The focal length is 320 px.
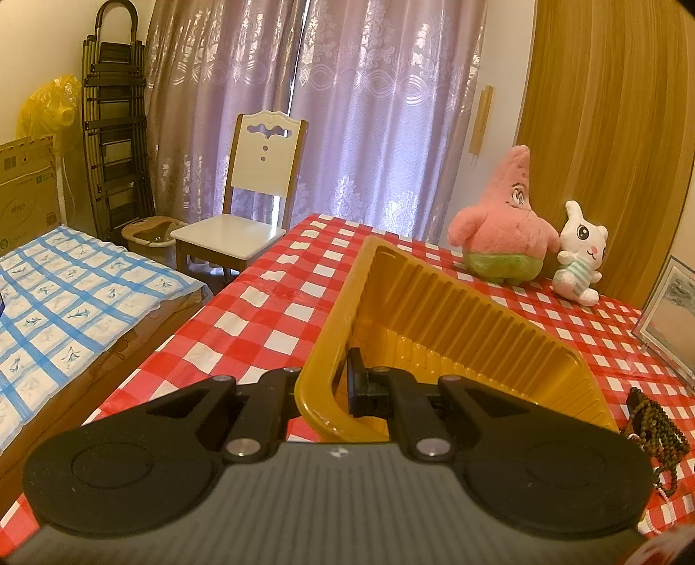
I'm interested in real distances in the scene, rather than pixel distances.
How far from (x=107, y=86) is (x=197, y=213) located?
1003 millimetres

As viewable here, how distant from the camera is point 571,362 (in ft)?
0.879

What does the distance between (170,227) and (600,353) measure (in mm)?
1955

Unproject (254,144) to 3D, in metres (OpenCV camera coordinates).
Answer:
(-0.402, -0.620, 1.414)

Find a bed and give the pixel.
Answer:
(57, 296)

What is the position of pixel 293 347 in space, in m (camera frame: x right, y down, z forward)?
(-0.043, 0.068, 0.299)

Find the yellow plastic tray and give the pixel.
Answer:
(469,313)

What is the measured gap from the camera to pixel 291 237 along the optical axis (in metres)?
0.530

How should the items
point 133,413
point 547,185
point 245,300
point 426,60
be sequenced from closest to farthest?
1. point 133,413
2. point 245,300
3. point 547,185
4. point 426,60

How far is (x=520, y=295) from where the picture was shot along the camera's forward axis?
50.0cm

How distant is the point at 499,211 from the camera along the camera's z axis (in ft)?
1.593

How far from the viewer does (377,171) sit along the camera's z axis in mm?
1446

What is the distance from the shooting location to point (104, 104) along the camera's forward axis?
1292mm

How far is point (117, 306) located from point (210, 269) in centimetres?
72.7

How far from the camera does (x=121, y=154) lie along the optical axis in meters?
1.561

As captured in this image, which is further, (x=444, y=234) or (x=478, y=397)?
(x=444, y=234)

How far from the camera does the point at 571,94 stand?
438 millimetres

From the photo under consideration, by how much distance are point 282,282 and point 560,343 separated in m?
0.330

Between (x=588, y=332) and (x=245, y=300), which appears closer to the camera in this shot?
(x=245, y=300)

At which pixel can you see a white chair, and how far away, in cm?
(248,209), 159.7 cm
